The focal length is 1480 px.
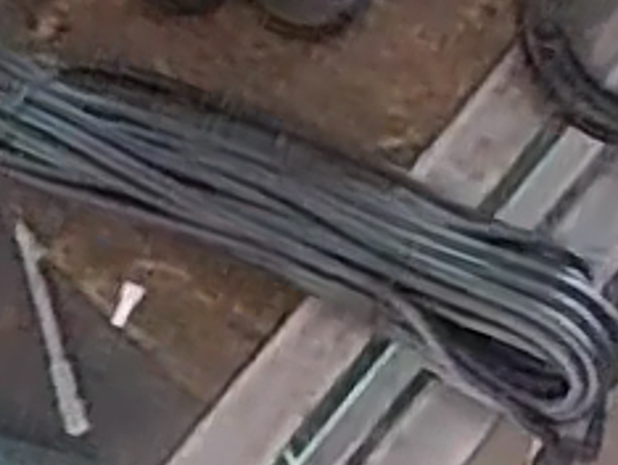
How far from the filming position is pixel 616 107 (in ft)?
2.134

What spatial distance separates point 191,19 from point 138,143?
0.092 meters

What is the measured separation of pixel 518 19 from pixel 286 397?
0.204m

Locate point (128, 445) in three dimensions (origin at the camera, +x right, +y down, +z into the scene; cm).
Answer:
(-7.9, 9.2, 64.4)

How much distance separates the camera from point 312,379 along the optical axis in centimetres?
65.9

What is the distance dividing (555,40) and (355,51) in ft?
0.309

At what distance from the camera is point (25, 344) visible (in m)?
0.656

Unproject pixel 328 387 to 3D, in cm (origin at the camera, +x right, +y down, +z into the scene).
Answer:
(0.9, 6.8, 65.9)

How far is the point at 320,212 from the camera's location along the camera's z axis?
623 mm

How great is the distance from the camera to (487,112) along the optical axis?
2.237ft

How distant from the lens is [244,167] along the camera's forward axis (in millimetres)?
627

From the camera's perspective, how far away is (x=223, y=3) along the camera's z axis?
2.262 ft

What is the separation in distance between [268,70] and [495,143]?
0.110 metres

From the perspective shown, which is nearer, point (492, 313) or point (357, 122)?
point (492, 313)

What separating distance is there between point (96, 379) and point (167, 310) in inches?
1.74

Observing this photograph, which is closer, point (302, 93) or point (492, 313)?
point (492, 313)

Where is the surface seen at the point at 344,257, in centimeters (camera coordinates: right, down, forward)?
(1.5, 1.0, 62.4)

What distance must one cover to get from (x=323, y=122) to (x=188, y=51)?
7.1 cm

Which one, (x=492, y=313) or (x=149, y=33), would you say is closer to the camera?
(x=492, y=313)

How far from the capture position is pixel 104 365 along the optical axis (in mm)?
654

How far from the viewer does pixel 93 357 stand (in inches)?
25.78
